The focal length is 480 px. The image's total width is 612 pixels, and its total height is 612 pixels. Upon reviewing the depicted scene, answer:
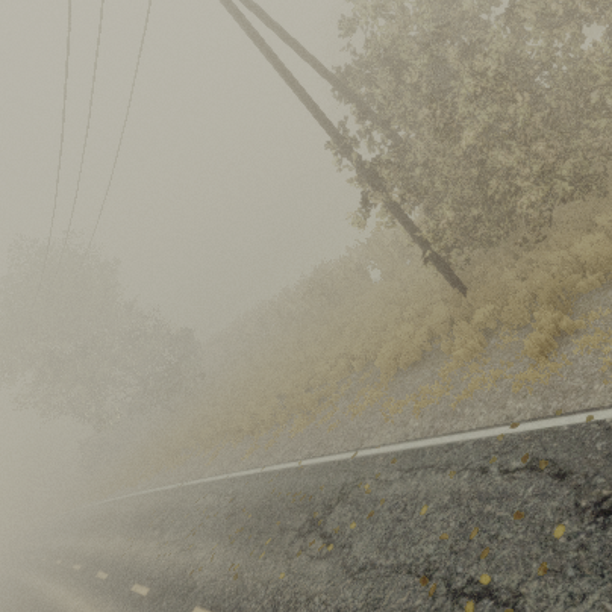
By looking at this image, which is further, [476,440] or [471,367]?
[471,367]

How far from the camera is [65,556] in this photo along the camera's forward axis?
25.3m

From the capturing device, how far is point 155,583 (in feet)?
43.0

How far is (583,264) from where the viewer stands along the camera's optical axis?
938 cm

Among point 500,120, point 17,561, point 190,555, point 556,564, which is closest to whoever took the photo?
point 556,564

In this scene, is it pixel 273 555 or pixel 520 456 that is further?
pixel 273 555

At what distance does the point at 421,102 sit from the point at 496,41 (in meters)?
2.16

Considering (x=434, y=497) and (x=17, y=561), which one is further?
(x=17, y=561)

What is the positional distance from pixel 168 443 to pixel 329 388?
52.4 ft

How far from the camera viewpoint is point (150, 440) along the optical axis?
109 ft

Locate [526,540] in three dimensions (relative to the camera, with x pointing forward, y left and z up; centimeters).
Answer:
(521, -250, -264)

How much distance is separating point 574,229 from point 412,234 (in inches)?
148

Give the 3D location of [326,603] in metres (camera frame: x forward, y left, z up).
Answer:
(7.12, -0.34, -4.34)

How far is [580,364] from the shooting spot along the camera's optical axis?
6992 millimetres

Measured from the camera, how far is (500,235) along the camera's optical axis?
36.0ft

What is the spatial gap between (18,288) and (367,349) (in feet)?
84.2

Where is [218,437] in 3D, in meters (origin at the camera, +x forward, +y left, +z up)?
(20.65, 3.43, -5.39)

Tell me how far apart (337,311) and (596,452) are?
52.4ft

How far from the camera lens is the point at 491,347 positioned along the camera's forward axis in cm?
944

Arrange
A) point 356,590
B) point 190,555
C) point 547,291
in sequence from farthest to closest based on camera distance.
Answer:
point 190,555
point 547,291
point 356,590

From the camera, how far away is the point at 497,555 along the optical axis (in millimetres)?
5359

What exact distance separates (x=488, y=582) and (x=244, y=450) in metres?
12.7

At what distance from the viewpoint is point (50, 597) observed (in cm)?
2107
